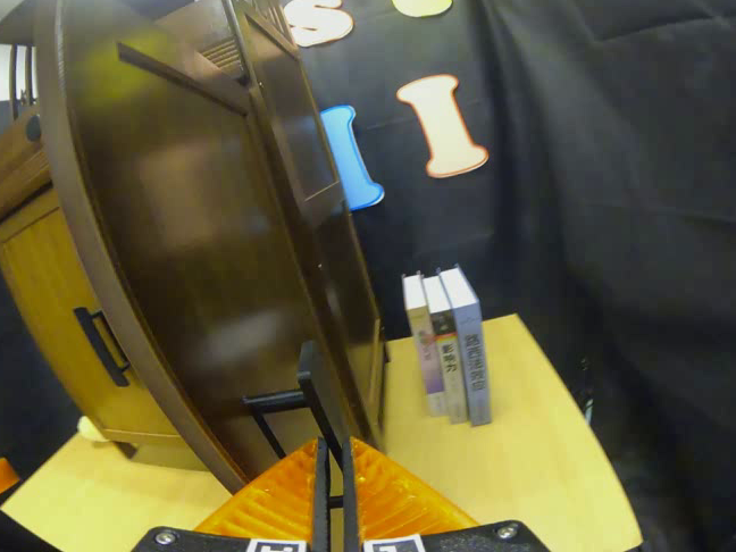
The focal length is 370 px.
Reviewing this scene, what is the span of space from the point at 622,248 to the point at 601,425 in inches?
20.78

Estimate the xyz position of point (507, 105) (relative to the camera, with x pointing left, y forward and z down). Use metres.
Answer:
(-0.390, 0.837, -0.524)

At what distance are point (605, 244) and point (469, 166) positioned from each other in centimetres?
44.5

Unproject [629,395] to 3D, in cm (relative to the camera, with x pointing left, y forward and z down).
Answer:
(-60.4, 62.3, 30.0)

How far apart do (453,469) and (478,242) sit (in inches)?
27.52

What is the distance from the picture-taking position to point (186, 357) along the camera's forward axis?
0.439 ft

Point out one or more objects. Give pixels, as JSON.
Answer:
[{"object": "door", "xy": [172, 236]}]

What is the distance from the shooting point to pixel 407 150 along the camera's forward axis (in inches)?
35.99

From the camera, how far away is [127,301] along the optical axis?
10.7 centimetres

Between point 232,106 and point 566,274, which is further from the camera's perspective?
point 566,274

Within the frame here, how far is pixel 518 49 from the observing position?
0.671m

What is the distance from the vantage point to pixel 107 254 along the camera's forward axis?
100mm

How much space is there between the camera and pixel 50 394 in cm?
96.7

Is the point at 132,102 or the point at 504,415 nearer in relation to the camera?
the point at 132,102

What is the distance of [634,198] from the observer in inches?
20.22

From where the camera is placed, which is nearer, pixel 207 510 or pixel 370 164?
pixel 207 510

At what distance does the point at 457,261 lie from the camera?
1005 millimetres

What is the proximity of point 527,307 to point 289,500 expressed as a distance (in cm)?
100.9
